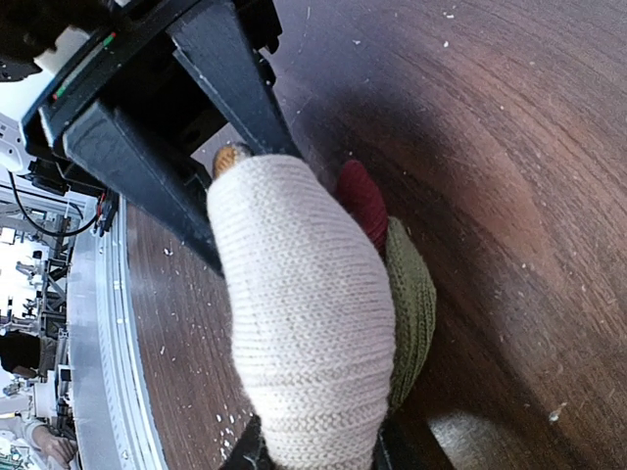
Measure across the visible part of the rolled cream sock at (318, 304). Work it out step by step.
Actual size ≈ 3.6 cm
Opposite edges: (232, 319), (391, 292)
Apparent size = √((391 - 232)² + (319 - 292)²) = 161 px
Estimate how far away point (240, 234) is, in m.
0.070
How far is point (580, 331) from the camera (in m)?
0.063
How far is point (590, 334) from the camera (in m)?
0.061
